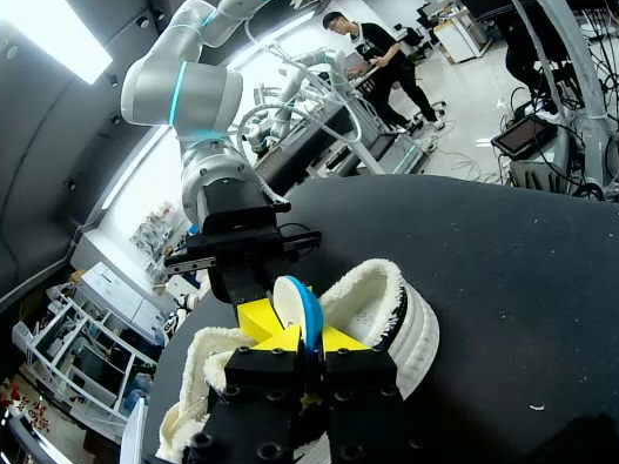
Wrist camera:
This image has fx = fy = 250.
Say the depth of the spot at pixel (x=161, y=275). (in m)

Around 3.999 m.

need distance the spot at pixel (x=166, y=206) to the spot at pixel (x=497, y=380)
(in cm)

511.1 cm

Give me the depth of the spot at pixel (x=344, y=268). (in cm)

It's about 24.9 cm away.

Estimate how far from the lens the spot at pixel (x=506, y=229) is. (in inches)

It's roughly 5.2 in from the lens.

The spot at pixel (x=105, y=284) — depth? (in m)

The spot at pixel (x=105, y=284) sits about 2.968 m away.

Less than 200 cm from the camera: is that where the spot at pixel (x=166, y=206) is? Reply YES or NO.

NO

